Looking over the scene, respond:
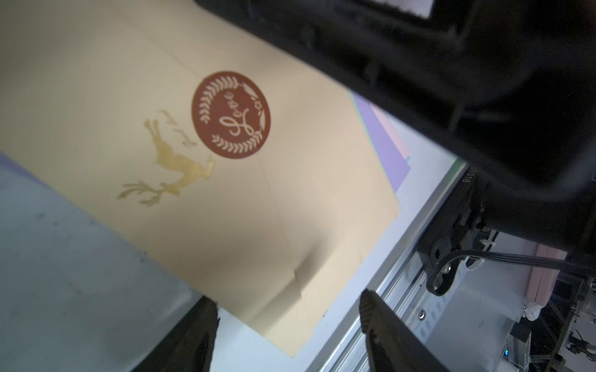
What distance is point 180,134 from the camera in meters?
0.075

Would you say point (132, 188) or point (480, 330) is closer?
point (132, 188)

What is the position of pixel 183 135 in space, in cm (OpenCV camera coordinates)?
(-4.0, -1.6, 7.5)

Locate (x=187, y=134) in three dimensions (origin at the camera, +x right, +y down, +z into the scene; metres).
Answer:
(-0.039, -0.017, 0.076)

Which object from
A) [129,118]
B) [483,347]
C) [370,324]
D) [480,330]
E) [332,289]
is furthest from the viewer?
[483,347]

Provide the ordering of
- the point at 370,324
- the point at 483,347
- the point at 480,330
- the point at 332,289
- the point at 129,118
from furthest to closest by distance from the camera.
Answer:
1. the point at 483,347
2. the point at 480,330
3. the point at 332,289
4. the point at 370,324
5. the point at 129,118

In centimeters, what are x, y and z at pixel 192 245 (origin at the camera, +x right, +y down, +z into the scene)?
(-4.2, 2.4, 8.5)

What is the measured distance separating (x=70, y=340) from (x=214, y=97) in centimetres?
9.5

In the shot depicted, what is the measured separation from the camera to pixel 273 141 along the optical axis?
9.3cm

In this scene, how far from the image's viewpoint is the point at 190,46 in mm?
71

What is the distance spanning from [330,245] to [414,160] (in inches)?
3.56

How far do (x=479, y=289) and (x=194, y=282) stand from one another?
375 mm

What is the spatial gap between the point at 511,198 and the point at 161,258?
10.47 inches

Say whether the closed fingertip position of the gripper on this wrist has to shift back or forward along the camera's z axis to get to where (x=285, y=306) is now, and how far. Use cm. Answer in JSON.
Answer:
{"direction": "forward", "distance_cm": 2.2}

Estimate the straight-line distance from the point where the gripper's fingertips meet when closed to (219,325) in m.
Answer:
0.039

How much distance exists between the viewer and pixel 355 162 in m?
0.120

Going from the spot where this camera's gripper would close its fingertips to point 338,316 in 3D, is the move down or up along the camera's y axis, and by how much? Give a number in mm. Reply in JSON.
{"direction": "down", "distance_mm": 36}

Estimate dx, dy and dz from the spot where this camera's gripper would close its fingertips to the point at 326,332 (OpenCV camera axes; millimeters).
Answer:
(22, 45, 47)

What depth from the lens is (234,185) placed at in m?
0.088

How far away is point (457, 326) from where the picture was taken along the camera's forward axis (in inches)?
10.74

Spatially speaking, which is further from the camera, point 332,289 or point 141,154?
point 332,289

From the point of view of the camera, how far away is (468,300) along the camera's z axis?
0.275 metres

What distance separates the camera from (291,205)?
0.104m

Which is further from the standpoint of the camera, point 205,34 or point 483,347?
point 483,347

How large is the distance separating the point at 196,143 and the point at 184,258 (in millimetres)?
44

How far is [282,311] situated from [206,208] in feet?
0.237

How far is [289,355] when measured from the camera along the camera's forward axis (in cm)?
12.7
